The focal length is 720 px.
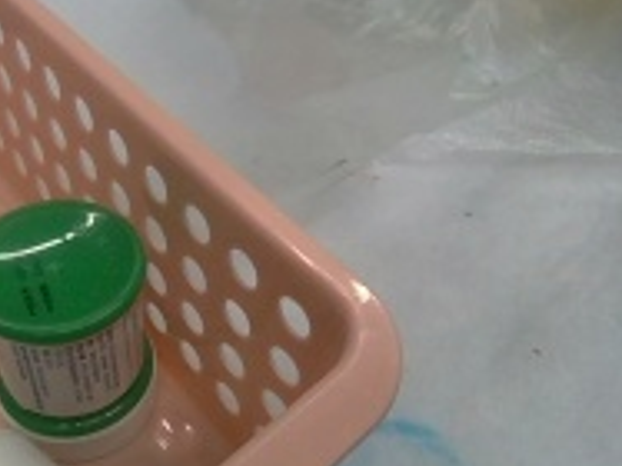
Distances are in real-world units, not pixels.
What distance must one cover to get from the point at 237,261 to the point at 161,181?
0.03m

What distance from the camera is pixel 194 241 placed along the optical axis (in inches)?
6.03

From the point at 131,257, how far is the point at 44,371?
3.0 centimetres

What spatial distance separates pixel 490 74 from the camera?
1.017 ft

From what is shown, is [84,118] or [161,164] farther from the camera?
[84,118]

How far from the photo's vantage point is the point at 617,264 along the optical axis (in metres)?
0.25

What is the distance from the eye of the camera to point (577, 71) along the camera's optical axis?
31.9cm

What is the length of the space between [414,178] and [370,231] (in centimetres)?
3.3

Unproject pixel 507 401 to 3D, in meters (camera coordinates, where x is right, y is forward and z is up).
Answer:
(0.055, 0.209, -0.048)

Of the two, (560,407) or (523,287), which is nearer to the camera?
(560,407)

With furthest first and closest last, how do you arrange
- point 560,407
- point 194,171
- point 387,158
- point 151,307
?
point 387,158 → point 560,407 → point 151,307 → point 194,171

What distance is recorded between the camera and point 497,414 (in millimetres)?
206

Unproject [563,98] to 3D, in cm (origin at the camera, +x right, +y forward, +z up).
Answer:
(10.6, 30.6, 5.7)

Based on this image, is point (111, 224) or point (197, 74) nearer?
point (111, 224)

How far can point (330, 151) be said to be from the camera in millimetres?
273

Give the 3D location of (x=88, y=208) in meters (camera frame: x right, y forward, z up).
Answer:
(-0.052, 0.165, 0.006)

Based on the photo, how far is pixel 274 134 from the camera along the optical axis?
0.28 m

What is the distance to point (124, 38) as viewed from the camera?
12.18 inches

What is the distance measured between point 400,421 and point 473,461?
0.02m

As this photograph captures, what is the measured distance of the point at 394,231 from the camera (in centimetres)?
24.8

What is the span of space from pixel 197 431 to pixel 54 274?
0.06 meters

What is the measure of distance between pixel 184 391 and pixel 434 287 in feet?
0.28

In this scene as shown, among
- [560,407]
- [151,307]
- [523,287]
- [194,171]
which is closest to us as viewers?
[194,171]
